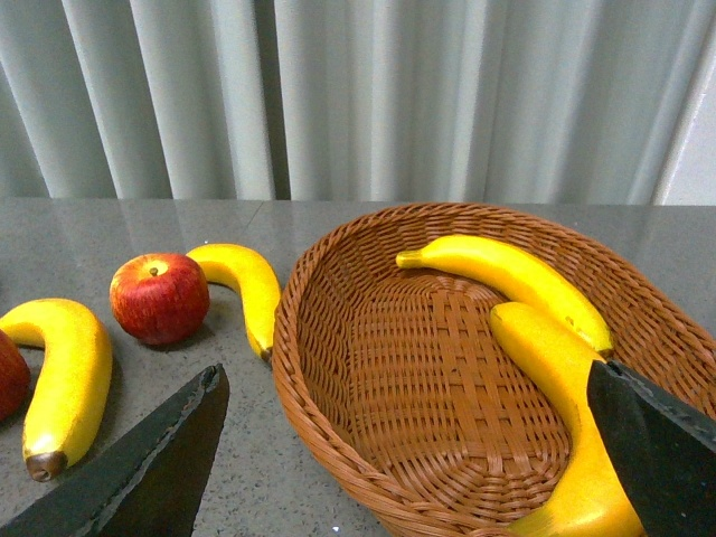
**Question:** How far away does pixel (x=292, y=178) sit from the point where this was shot? (in centimeters)
**Answer:** 64.0 centimetres

**Question:** Which is nearer in depth, pixel (x=643, y=187) or pixel (x=554, y=473)?
**Answer:** pixel (x=554, y=473)

**Question:** Which would the camera see as farther away: pixel (x=525, y=237) or pixel (x=320, y=180)?
**Answer:** pixel (x=320, y=180)

**Question:** does pixel (x=524, y=321) exceed 59 centimetres in distance from the camera
**Answer:** nope

**Question:** Distance of pixel (x=341, y=448) from the lens? (in centimeters)
**Answer:** 19.3 centimetres

**Question:** Measure the straight-line distance from pixel (x=524, y=321) to pixel (x=643, y=187). (in centimeters)
**Answer:** 47.1 centimetres

**Question:** How much is the distance from pixel (x=554, y=473) to pixel (x=320, y=180)? (in centimeters)
**Answer:** 50.5 centimetres

